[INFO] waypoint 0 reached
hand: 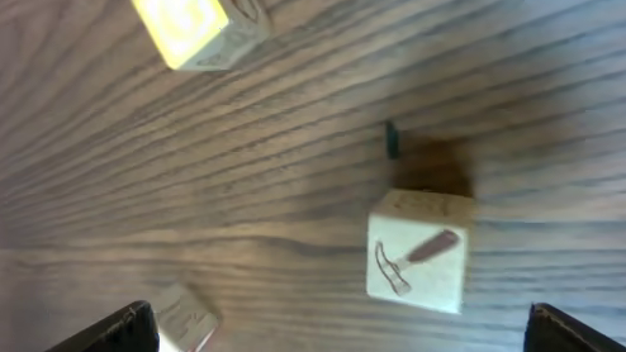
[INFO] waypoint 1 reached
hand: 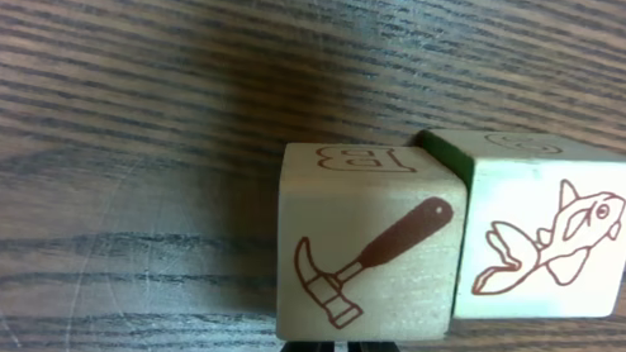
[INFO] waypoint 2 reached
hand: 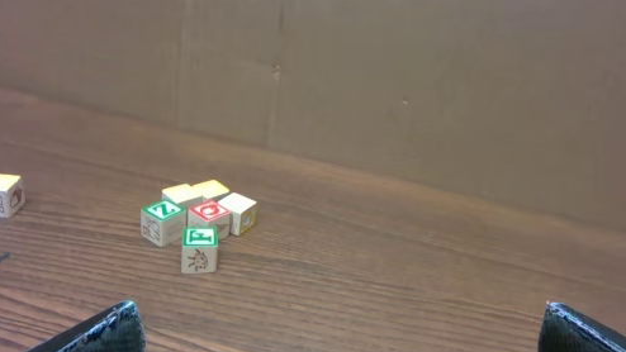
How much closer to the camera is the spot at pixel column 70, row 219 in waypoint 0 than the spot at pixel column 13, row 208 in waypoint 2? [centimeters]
16.9 centimeters

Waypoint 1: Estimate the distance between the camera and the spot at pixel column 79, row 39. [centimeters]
8.6 centimeters

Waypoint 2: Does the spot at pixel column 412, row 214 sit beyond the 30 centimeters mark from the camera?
Yes

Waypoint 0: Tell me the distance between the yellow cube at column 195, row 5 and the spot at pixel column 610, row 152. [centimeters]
14.2 centimeters

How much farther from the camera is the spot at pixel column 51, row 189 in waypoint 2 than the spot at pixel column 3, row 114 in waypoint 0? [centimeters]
21.7 centimeters

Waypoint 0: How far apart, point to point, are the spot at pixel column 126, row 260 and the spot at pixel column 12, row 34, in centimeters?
13.4 centimeters

